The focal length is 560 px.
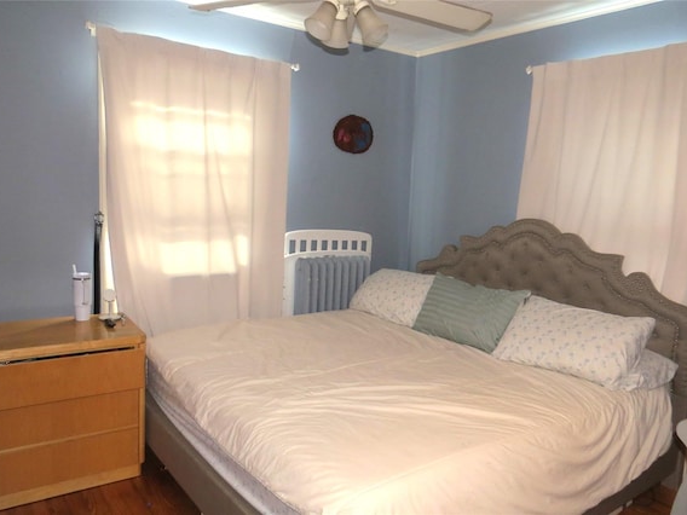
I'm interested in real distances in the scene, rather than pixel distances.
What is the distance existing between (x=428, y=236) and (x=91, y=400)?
2.39 metres

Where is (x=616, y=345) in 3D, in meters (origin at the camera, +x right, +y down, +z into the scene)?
(1.13, 0.36, 2.31)

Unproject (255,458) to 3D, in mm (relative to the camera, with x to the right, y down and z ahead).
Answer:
(-268, 616, 1719)

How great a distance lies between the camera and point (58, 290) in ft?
9.20

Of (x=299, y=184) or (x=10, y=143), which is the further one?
(x=299, y=184)

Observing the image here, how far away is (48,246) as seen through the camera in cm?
276

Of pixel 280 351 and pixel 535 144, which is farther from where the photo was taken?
pixel 535 144

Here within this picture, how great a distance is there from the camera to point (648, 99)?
8.66 feet

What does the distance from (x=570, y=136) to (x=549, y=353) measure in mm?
1224

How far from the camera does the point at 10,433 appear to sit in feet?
7.31

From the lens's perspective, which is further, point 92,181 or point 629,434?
point 92,181

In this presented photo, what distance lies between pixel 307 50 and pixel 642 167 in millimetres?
2010

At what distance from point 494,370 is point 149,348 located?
1.56 meters

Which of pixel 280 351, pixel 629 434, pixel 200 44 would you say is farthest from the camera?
pixel 200 44

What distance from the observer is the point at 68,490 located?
2.39m

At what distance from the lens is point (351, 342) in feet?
9.15

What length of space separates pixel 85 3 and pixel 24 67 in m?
0.43

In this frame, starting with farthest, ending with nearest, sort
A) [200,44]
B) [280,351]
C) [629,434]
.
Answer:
[200,44]
[280,351]
[629,434]

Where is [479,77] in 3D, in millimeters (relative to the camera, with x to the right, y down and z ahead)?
(857, -1130, 3522)

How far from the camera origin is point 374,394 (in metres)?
2.10

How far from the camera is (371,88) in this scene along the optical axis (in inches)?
149

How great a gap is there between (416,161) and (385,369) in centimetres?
202

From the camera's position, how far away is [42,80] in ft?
8.72
